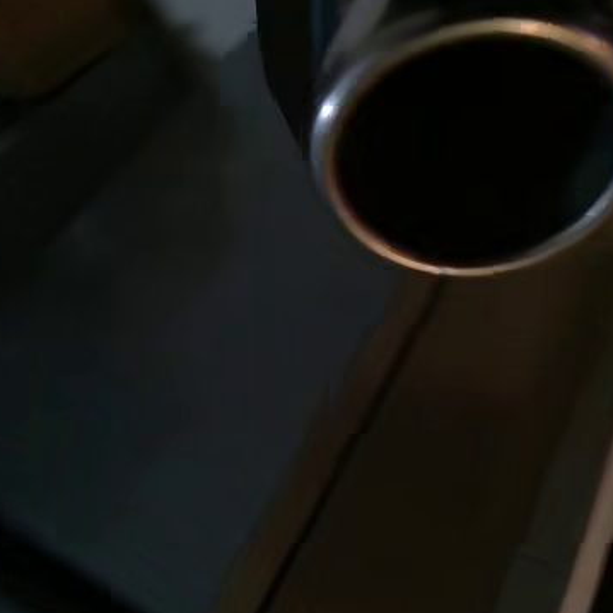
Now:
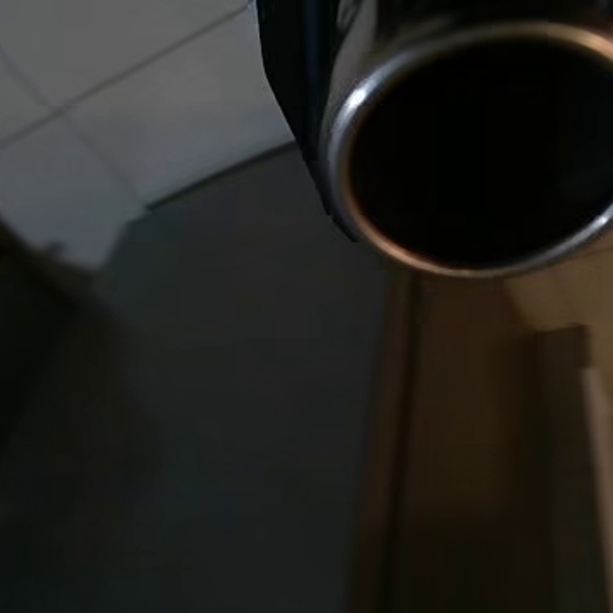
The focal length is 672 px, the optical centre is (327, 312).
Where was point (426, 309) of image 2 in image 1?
hidden
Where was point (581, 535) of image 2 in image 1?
[589, 449]
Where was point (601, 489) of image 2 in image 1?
out of view
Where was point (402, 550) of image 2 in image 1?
[402, 384]
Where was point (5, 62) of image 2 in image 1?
out of view
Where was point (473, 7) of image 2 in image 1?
on the gripper
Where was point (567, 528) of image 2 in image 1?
[579, 439]
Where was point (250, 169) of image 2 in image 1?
out of view
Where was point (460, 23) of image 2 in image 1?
on the gripper
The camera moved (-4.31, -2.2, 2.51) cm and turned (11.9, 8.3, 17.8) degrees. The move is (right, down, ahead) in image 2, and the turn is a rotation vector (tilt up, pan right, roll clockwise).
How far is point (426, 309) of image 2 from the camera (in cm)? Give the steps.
In image 1: hidden, so can't triangulate
Depth ~ 71.9 cm
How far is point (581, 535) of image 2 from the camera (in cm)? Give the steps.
In image 1: (589, 449)
Lens distortion: small
Without the rotation = (589, 449) rotated by (-11.9, -8.3, -17.8) degrees = (544, 515)
Disparity in x = 544 - 581 = -37 px
Pixels from centre = 544 - 327 = 217 px
Depth = (focal length * move right - pixels from centre * move ahead) / disparity = (672 * (-4.31) - 217 * 2.51) / (-37) = (-2896.32 - 544.67) / (-37) = -3440.99 / (-37) = 93.0 cm
